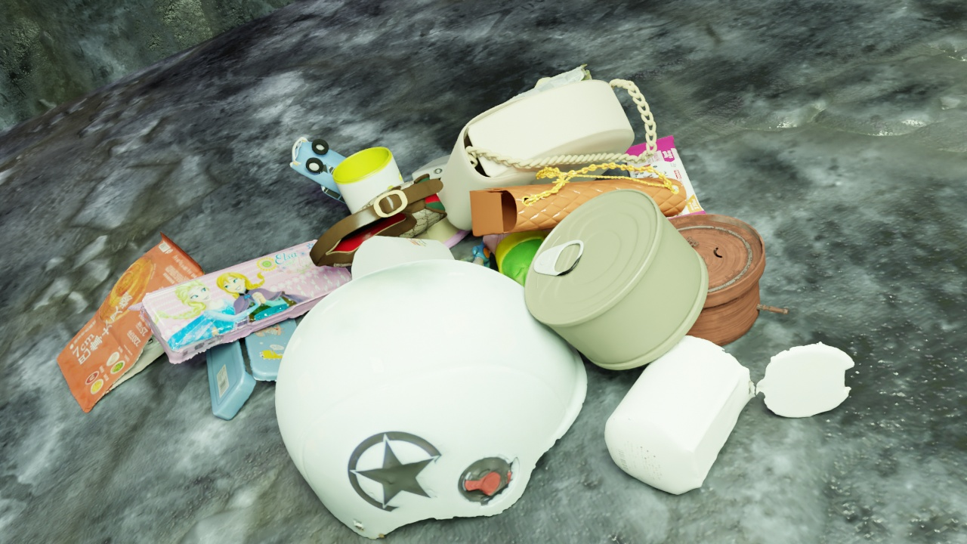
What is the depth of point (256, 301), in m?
0.785
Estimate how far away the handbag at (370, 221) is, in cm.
76.1
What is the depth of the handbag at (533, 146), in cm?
77.4
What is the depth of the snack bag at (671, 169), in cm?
82.5
